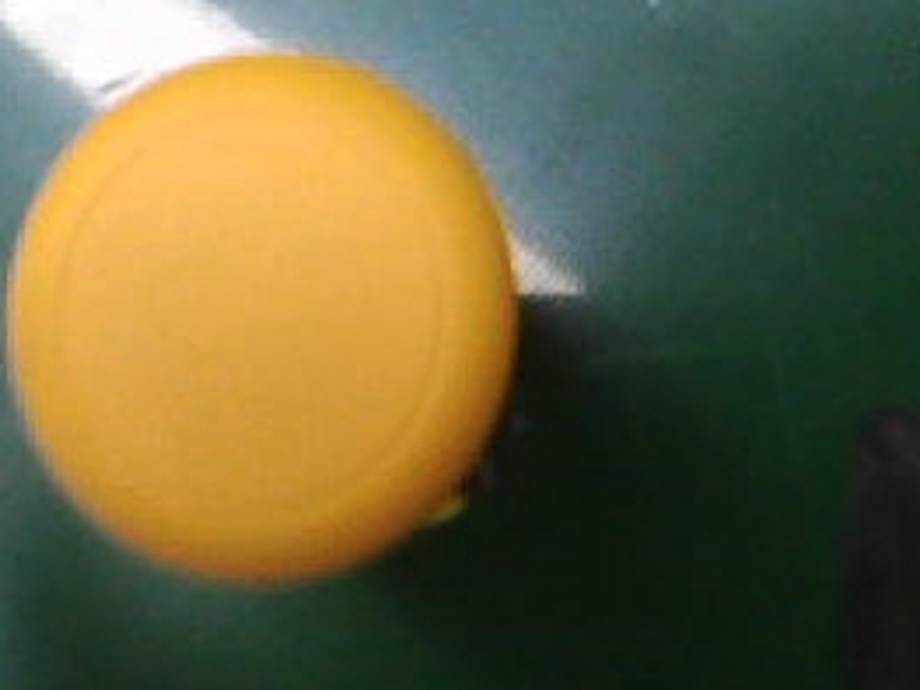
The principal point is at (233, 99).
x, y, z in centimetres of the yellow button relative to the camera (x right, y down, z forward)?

(0.2, 1.5, 12.3)

